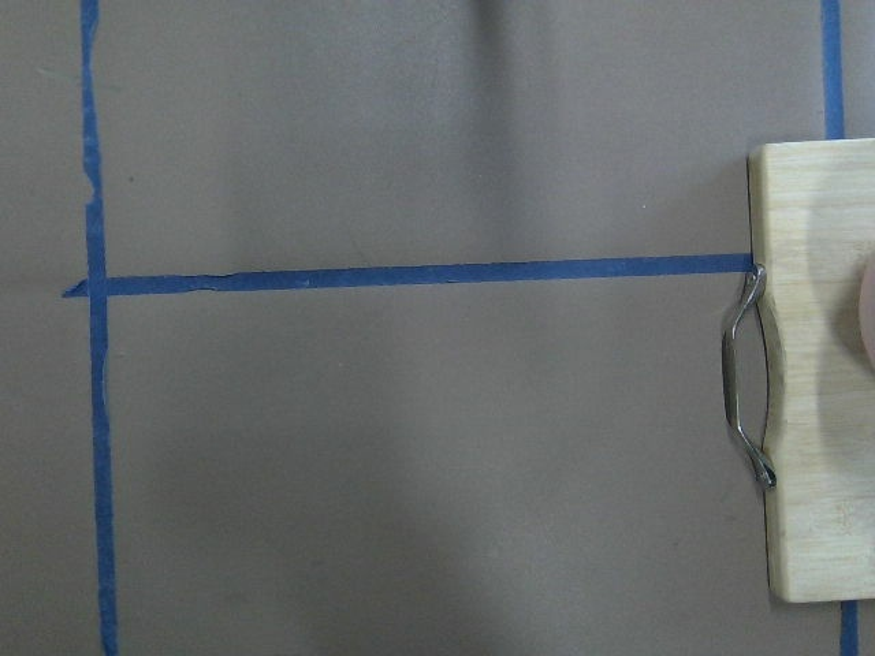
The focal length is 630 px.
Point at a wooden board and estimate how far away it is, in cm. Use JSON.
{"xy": [812, 190], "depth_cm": 32.6}
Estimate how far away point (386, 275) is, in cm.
34.3
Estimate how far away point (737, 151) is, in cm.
34.2
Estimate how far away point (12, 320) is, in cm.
34.4
